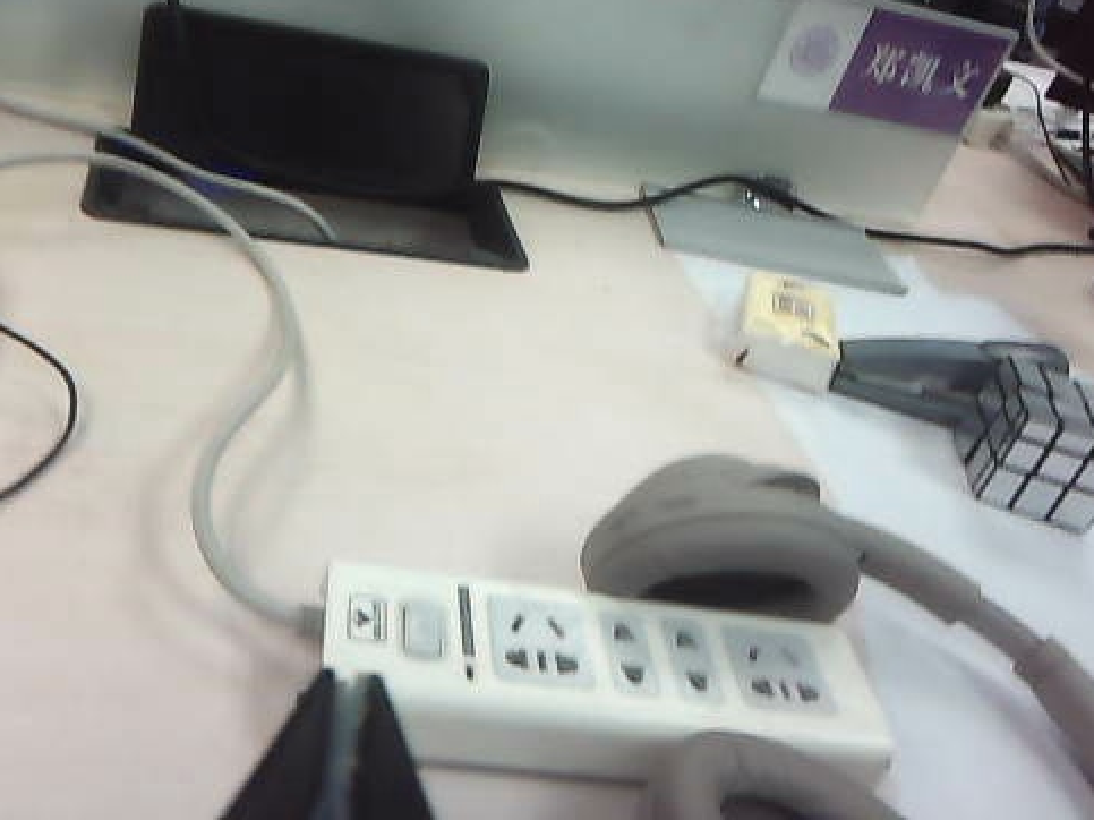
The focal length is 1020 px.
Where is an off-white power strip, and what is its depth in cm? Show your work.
Position in the image: (513, 678)
Edges: (325, 654), (885, 723)
Apparent size = sqrt((885 - 325)^2 + (723 - 654)^2) = 564 px
True size: about 19.0 cm
Depth = focal length * true size / apparent size = 1020 * 19.0 / 564 = 34.4 cm
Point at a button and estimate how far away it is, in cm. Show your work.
Position in the image: (422, 617)
Edges: (424, 601), (424, 658)
Apparent size = 658 - 601 = 57 px
True size: about 1.9 cm
Depth = focal length * true size / apparent size = 1020 * 1.9 / 57 = 34.0 cm
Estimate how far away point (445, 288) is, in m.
0.59
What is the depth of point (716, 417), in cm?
54.1
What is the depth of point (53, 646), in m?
0.34
